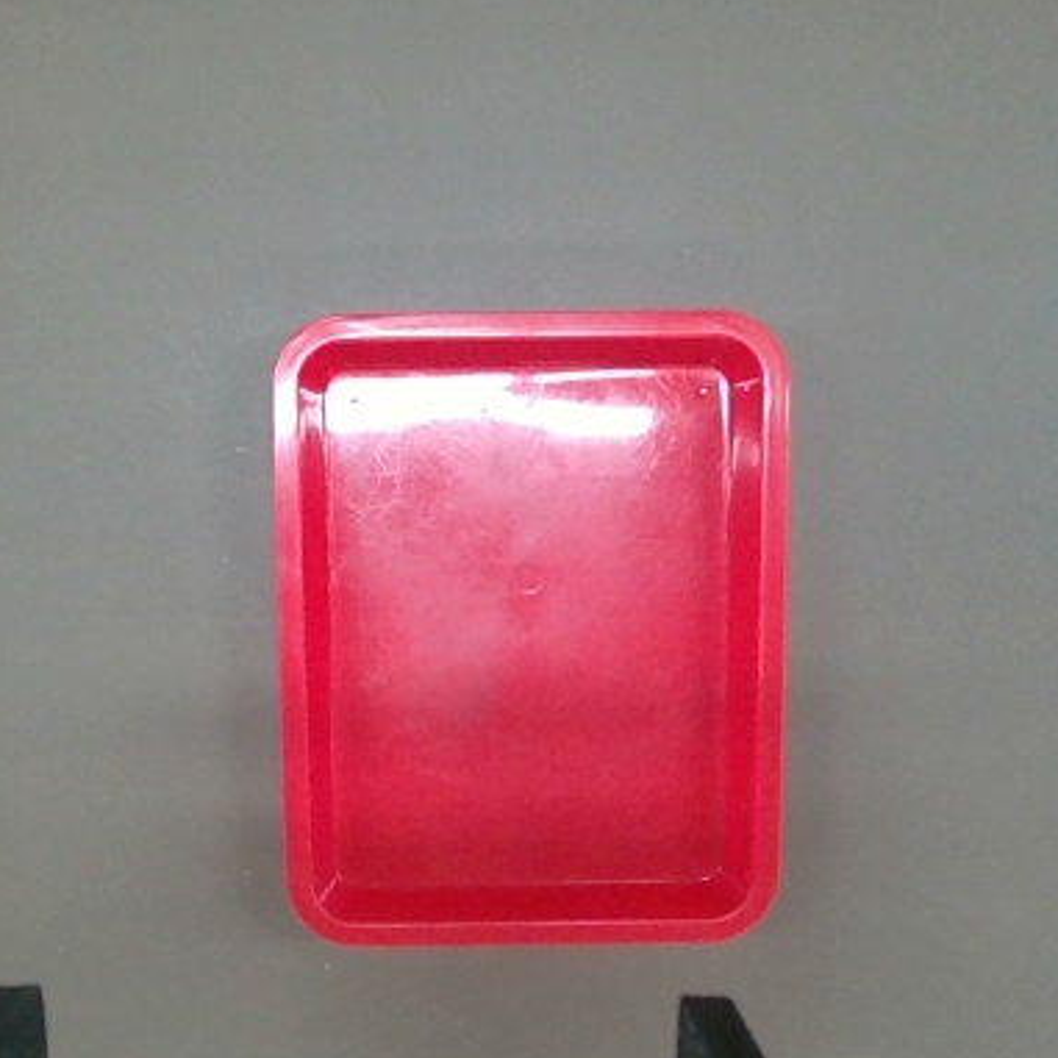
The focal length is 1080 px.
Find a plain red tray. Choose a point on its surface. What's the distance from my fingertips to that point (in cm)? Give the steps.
Where the fingertips would meet: pixel (372, 1017), depth ≈ 16.4 cm
Plain red tray: pixel (531, 626), depth ≈ 58.7 cm
Forward = object depth − fingertip depth = 58.7 − 16.4 = 42.3 cm
Right of the fingertips ≈ 5.9 cm
Down from the fingertips ≈ -6.0 cm
Straight-line distance = √(forward² + right² + down²) = √(42.3² + 5.9² + (-6.0)²) = 43.1 cm
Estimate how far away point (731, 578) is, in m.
0.578
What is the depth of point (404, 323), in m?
0.542
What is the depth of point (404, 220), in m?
0.565
